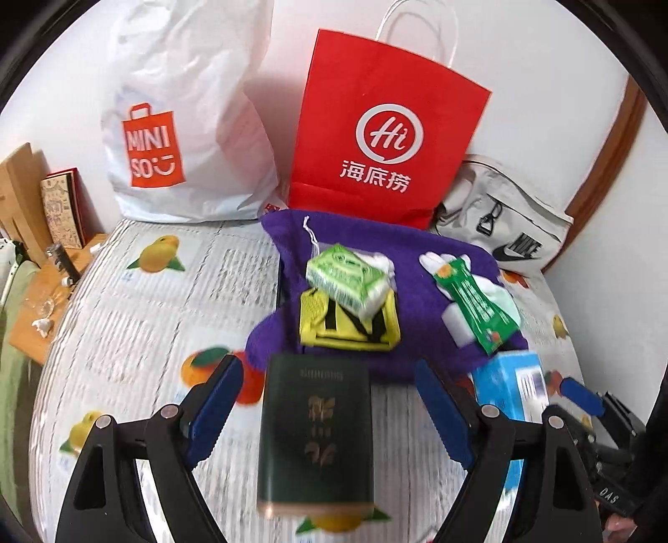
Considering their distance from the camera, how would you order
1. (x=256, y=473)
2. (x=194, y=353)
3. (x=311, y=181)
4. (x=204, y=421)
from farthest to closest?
(x=311, y=181) > (x=194, y=353) > (x=256, y=473) > (x=204, y=421)

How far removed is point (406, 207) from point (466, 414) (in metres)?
0.342

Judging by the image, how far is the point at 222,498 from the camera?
14.8 cm

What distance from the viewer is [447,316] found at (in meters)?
0.302

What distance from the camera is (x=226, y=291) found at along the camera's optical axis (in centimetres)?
27.1

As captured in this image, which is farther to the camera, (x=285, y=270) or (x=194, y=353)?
(x=285, y=270)

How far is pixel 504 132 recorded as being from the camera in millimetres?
347

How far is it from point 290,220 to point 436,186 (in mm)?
215

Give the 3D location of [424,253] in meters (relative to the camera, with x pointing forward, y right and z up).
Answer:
(0.375, 0.147, 0.056)

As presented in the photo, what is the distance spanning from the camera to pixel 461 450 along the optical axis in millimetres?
63

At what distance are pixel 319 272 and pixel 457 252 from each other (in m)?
0.264

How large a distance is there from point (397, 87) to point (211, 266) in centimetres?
31.1

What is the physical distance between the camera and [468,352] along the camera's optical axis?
10.92 inches

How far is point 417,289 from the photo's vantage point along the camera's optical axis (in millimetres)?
333

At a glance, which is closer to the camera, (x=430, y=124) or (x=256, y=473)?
(x=256, y=473)

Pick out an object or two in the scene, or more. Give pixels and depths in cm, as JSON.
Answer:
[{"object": "green sachet", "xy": [474, 305], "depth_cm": 28.3}, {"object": "white Miniso bag", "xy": [184, 125], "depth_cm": 18.2}, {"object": "red paper bag", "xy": [384, 134], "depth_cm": 27.4}, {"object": "fruit-print bedcover", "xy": [146, 301], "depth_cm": 23.6}, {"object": "light blue box", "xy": [512, 386], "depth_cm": 20.8}, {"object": "grey Nike bag", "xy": [505, 222], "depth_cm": 35.5}]

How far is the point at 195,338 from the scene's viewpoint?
0.754 ft

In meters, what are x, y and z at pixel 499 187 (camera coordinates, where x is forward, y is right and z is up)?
(0.329, 0.278, 0.168)
